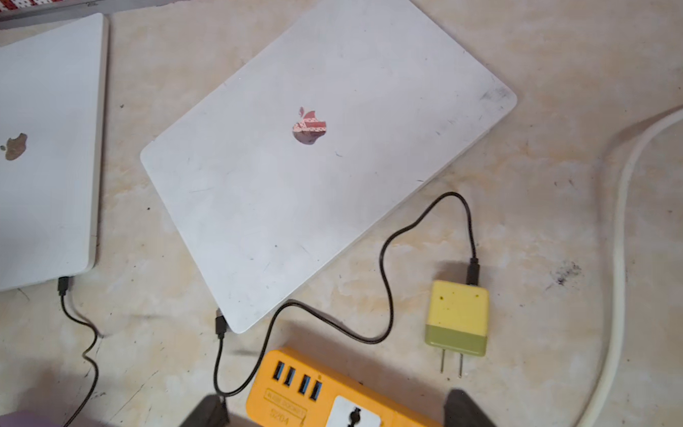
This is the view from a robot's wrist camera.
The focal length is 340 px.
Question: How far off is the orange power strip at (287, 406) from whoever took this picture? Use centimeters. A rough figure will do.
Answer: The orange power strip at (287, 406) sits about 24cm away.

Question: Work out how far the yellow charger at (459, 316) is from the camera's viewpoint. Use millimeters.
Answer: Roughly 246mm from the viewpoint.

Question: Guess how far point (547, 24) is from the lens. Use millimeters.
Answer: It's roughly 332mm from the lens.

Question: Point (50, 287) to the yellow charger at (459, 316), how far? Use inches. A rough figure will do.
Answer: The distance is about 16in.

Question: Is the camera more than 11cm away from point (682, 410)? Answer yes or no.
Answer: Yes

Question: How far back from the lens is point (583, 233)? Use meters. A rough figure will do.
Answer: Maybe 0.27m.

